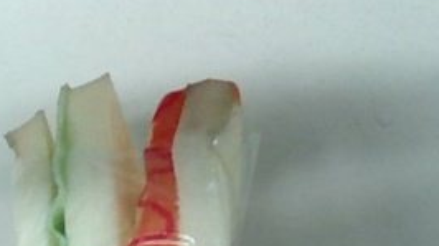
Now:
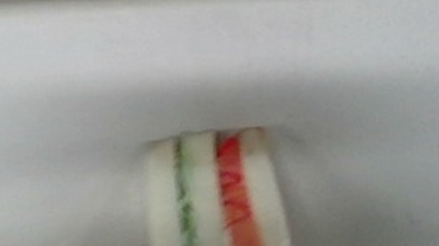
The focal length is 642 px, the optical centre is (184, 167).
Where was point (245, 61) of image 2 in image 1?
out of view
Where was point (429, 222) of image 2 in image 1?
[405, 122]
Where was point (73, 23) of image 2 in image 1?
out of view
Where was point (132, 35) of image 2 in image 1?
out of view
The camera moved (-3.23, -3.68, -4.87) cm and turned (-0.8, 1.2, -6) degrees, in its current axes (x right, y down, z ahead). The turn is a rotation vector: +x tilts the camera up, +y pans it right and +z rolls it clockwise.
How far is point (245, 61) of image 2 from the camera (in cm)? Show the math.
In image 1: out of view, so can't triangulate
Depth by eye ≈ 26.4 cm
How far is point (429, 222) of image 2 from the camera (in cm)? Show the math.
In image 1: (405, 122)
Lens distortion: small
Without the rotation = (405, 122) rotated by (0.8, -1.2, 6) degrees = (394, 136)
Parallax in y = 136 − 222 = -86 px
Pixels from centre = 136 − 167 = -31 px
Depth = (focal length × move down − pixels from centre × move ahead) / parallax = (642 × (-3.68) − (-31) × (-4.87)) / (-86) = (-2362.56 − 150.97) / (-86) = -2513.53 / (-86) = 29.2 cm
